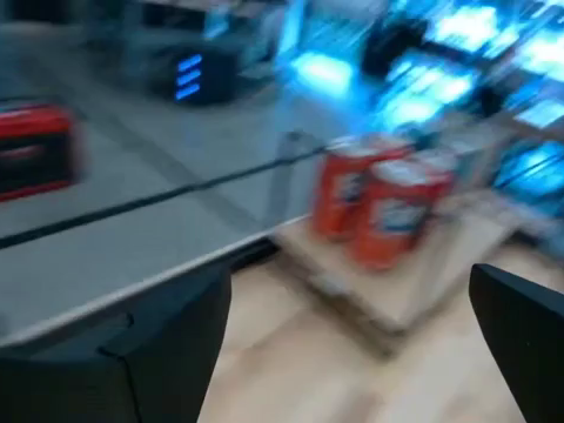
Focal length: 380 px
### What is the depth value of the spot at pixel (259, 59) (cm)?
395.6 cm

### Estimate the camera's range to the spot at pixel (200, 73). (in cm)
316.0 cm

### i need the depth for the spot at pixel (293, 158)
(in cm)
285.1 cm

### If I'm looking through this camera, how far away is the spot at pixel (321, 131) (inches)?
137.4 in

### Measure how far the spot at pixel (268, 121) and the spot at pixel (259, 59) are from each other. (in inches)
37.6 in

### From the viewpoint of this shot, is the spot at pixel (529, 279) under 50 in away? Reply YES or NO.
YES

